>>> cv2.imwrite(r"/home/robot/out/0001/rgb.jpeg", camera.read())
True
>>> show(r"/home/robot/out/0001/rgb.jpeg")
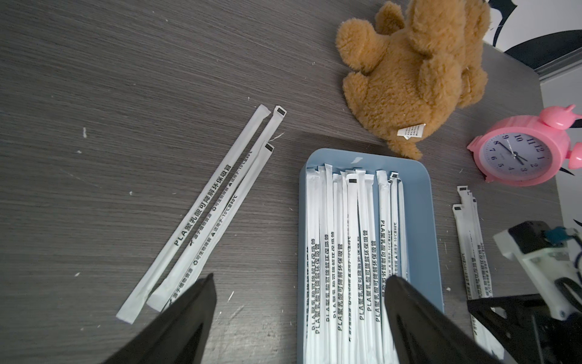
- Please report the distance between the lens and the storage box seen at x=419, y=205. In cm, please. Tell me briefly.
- It's about 29 centimetres away.
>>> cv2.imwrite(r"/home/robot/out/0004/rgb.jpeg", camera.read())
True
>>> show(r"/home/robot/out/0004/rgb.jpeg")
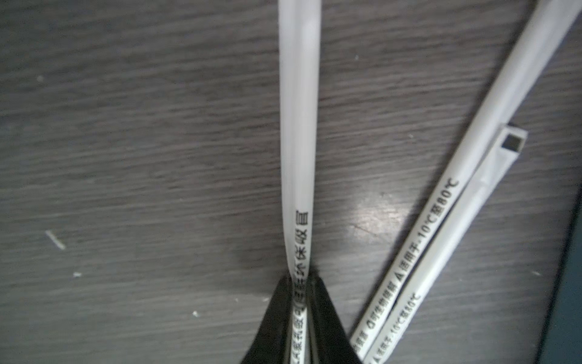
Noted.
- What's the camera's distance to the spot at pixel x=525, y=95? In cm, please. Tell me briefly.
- It's about 7 centimetres away.
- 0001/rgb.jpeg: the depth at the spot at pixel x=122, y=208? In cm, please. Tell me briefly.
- It's 19 centimetres away.
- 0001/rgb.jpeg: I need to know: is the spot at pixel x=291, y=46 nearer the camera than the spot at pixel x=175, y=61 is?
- no
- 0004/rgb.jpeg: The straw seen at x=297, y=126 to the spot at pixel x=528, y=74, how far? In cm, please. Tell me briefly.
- Roughly 7 centimetres.
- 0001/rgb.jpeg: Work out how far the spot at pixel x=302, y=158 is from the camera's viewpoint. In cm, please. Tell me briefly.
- 27 centimetres or so.
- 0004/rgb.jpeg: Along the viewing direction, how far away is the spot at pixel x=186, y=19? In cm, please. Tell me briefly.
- Looks like 6 centimetres.
